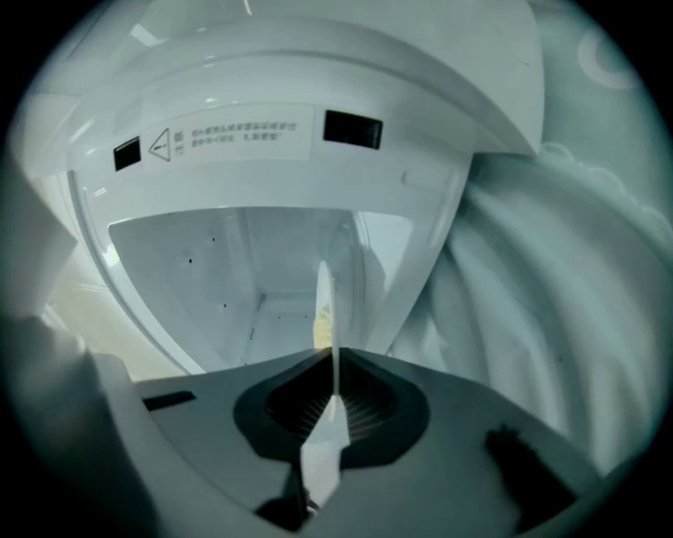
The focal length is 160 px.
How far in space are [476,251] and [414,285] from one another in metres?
0.047

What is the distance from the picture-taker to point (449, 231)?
0.094m

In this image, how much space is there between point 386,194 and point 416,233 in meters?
0.031

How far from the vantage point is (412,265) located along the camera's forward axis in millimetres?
96

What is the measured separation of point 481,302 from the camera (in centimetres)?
7.4

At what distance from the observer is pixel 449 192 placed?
7.0cm

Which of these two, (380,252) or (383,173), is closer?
(383,173)

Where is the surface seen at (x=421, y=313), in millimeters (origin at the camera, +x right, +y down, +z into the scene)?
(73, 40, 128)

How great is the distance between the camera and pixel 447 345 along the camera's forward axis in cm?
9.9

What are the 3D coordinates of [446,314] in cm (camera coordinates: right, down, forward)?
(7.9, 3.4, 10.1)

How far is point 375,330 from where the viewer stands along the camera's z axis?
0.416ft

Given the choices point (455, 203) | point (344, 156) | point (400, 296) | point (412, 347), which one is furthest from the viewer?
point (412, 347)

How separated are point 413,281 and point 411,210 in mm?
52

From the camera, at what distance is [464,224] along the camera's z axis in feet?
0.270

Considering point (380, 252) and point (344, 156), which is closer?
point (344, 156)

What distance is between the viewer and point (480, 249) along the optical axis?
2.93 inches

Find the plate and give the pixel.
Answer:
[325,298]

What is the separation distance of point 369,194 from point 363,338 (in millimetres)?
122
